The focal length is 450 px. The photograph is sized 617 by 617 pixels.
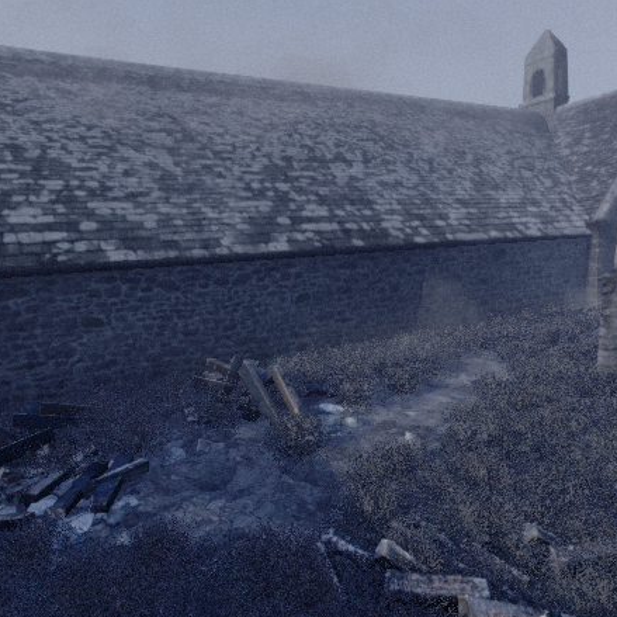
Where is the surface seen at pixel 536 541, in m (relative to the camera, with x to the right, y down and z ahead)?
(2.03, 2.08, 4.25)

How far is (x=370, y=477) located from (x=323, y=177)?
9413mm

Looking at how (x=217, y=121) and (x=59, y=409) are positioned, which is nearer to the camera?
(x=59, y=409)

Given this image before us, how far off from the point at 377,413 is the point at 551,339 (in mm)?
6531

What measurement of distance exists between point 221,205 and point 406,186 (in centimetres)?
638

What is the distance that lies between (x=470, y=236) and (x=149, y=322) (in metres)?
9.30

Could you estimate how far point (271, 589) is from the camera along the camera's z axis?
391 cm

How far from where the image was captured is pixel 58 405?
24.3 feet

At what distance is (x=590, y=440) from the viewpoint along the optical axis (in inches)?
245

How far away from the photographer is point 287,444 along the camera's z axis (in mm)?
6776

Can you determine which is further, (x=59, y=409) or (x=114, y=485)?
(x=59, y=409)

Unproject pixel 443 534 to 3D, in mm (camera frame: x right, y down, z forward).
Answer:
(1274, 2147, 4477)

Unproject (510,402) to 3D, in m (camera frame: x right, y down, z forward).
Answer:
(3.17, 1.46, 7.37)

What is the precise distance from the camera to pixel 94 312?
28.3ft

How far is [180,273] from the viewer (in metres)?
9.37

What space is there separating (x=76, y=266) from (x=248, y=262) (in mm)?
3559

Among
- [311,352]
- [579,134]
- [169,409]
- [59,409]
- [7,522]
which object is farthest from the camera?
[579,134]

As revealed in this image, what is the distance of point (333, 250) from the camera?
1097cm

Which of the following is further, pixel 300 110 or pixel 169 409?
pixel 300 110

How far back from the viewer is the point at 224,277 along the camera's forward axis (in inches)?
388

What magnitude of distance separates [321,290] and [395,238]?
2.63 meters

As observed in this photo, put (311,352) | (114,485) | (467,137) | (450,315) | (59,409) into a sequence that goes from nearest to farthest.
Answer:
(114,485) → (59,409) → (311,352) → (450,315) → (467,137)

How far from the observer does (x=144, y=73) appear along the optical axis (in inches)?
556
